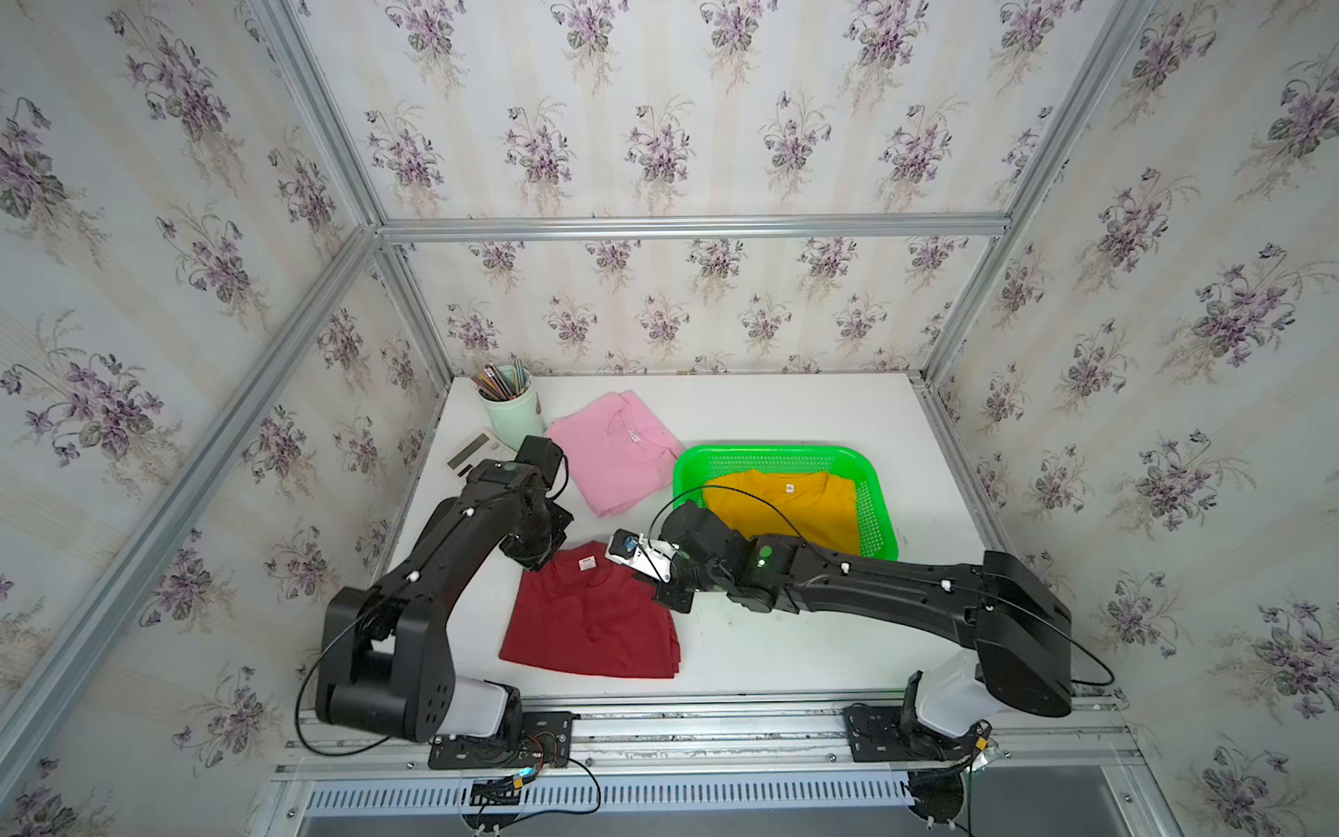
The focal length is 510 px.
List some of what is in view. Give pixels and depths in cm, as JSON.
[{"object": "coloured pencils bunch", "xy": [492, 384], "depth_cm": 102.5}]
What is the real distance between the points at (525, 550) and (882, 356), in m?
0.961
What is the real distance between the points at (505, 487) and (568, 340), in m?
0.670
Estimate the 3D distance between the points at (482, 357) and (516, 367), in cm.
25.7
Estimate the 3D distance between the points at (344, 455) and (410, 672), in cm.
62.2
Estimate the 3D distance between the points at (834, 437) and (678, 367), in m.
0.407
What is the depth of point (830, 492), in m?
0.968
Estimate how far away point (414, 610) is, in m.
0.427
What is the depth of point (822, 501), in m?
0.968
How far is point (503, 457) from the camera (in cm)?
105.6
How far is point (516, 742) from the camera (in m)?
0.691
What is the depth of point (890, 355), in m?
1.249
